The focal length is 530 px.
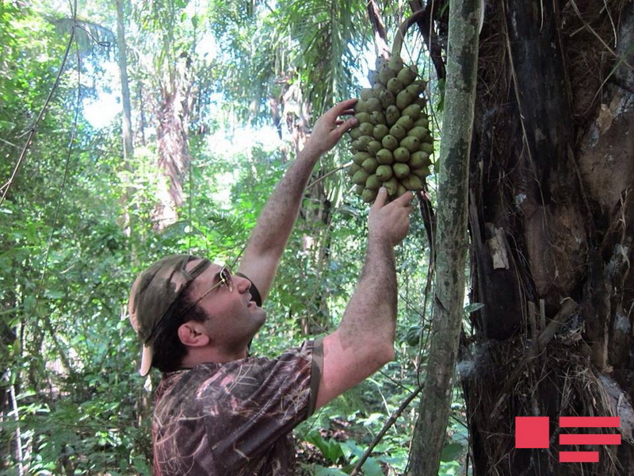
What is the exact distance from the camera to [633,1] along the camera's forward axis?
153 centimetres

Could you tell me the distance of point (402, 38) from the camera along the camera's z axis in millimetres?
1710

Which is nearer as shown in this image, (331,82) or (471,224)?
(471,224)

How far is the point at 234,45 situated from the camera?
8.75 meters

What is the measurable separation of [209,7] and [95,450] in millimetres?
5506

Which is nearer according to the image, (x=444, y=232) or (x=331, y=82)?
(x=444, y=232)

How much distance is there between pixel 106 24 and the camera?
49.2 feet

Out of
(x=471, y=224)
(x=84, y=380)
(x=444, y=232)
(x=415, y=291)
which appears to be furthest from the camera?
(x=415, y=291)

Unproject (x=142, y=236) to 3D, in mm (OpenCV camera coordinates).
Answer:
(-1691, -12, 5086)

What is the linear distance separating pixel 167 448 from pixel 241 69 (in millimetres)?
8775

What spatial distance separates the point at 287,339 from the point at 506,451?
3.58m

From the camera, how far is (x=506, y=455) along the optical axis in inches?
64.4

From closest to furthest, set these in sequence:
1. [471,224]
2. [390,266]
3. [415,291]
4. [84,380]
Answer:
1. [390,266]
2. [471,224]
3. [84,380]
4. [415,291]

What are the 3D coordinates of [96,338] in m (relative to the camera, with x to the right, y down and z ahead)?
(-1.83, 0.83, 4.36)

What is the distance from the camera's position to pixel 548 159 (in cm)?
158

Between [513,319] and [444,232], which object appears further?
[513,319]

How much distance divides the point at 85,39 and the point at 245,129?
3963 mm

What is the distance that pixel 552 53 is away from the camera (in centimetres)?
158

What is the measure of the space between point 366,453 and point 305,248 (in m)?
3.86

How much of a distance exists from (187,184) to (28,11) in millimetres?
4460

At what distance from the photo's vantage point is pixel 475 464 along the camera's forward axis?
1.72 meters

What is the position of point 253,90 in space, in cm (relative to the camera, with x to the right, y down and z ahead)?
(-114, -263, 936)

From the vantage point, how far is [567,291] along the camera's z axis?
5.30 feet
